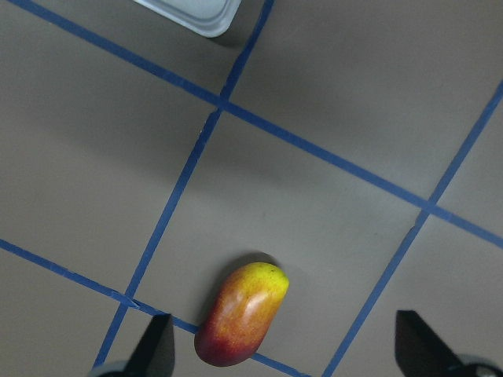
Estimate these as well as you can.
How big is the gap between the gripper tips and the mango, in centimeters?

20 cm

